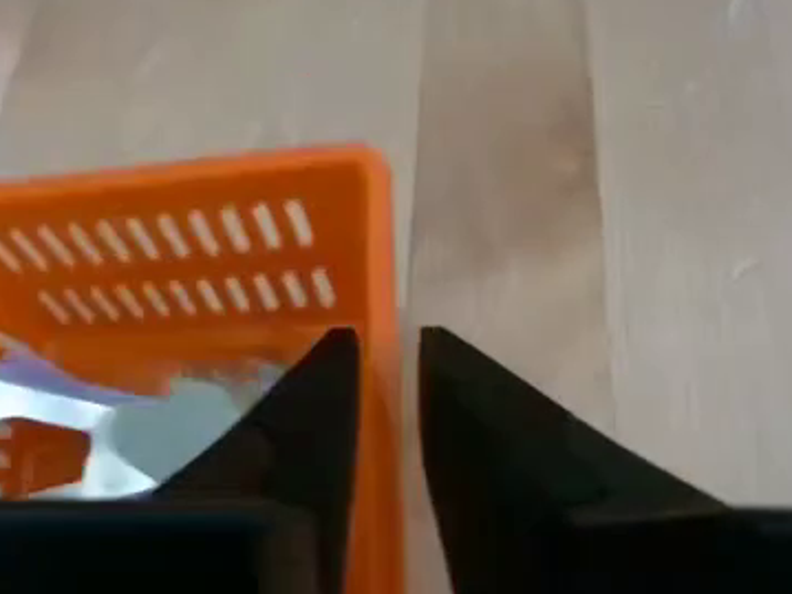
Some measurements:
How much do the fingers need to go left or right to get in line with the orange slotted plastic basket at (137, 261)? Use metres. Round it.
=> Left by 0.05 metres
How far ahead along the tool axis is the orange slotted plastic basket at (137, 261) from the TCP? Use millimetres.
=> 53 millimetres
